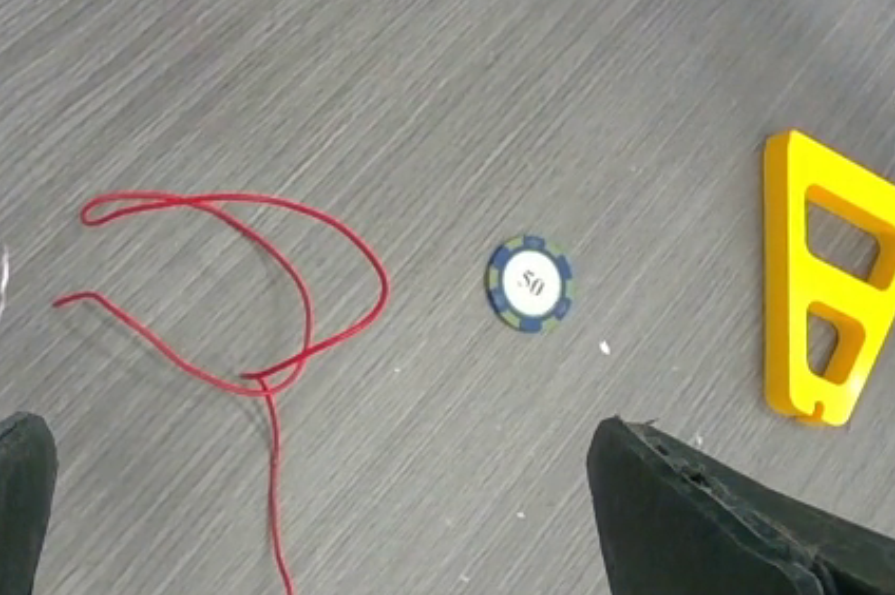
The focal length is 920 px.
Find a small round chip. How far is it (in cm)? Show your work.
Location: (528, 277)
Edge pixels: (529, 235), (529, 332)
Span in pixels = 332 - 235 = 97 px
Real span ≈ 4.0 cm
Depth = focal length · real span / span in pixels = 920 · 4.0 / 97 = 37.9 cm
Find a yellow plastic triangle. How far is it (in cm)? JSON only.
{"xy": [809, 174], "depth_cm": 41.9}
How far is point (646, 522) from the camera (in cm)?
12.3
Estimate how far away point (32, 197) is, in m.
0.32
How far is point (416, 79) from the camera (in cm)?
37.2
